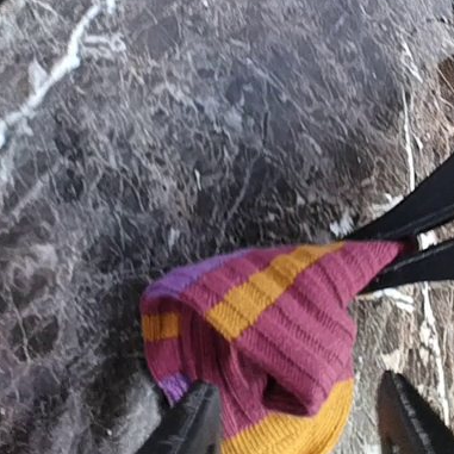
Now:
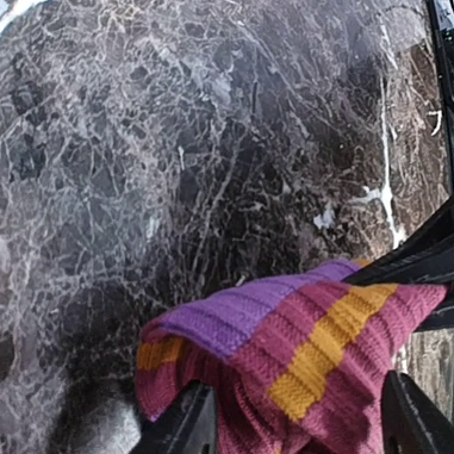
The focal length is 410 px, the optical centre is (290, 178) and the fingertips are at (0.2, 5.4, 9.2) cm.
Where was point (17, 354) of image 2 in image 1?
[61, 333]
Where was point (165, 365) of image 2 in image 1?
[169, 340]
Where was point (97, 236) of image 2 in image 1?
[126, 244]
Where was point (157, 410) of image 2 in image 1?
[164, 378]
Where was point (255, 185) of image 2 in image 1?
[268, 199]
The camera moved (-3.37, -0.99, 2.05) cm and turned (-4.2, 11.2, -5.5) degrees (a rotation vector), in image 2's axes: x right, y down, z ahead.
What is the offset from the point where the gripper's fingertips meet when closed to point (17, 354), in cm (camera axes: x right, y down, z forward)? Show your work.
In image 1: (61, 333)
Lens distortion: noticeable, but triangulation still works here
Without the rotation = (61, 333) rotated by (4.2, -11.2, 5.5) degrees = (-66, 290)
Parallax in x = -66 - 17 = -83 px
Pixels from centre = -66 - 290 = -356 px
Depth = (focal length · move right - pixels from centre · move ahead) / parallax = (410 · (-3.37) - (-356) · 2.05) / (-83) = (-1381.7 - (-729.8)) / (-83) = -651.9 / (-83) = 7.9 cm
Right of the camera ≈ -6.8 cm
Down from the camera ≈ 4.3 cm
Offset = (right, down, depth) - fingertips = (-6.8, 4.3, 7.9) - (0.2, 5.4, 9.2) = (-7.0, -1.1, -1.3) cm
If I closed now, would that point be between the fingertips? no
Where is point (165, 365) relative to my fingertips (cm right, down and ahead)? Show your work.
In image 1: (169, 340)
Lens distortion: noticeable, but triangulation still works here
Without the rotation = (169, 340) rotated by (4.2, -11.2, 5.5) degrees = (65, 301)
Parallax in x = 65 - 165 = -100 px
Pixels from centre = 65 - 290 = -225 px
Depth = (focal length · move right - pixels from centre · move ahead) / parallax = (410 · (-3.37) - (-225) · 2.05) / (-100) = (-1381.7 - (-461.25)) / (-100) = -920.45 / (-100) = 9.2 cm
Right of the camera ≈ -3.1 cm
Down from the camera ≈ 4.7 cm
Offset = (right, down, depth) - fingertips = (-3.1, 4.7, 9.2) - (0.2, 5.4, 9.2) = (-3.3, -0.7, 0.0) cm
If I closed now, would that point be between the fingertips? maybe
